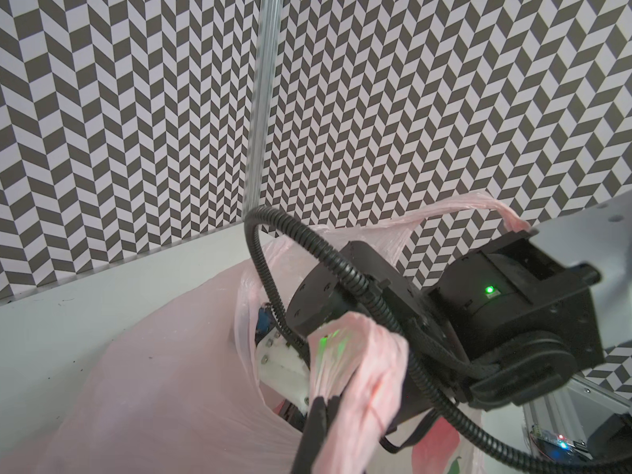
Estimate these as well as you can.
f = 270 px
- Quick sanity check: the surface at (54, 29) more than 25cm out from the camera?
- yes
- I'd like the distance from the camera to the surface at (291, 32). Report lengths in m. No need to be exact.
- about 0.59m
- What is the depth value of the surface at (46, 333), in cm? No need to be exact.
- about 32cm
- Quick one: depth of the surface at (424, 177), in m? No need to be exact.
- about 0.57m
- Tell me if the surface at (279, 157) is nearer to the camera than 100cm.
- yes
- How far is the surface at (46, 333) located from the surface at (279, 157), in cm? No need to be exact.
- about 53cm
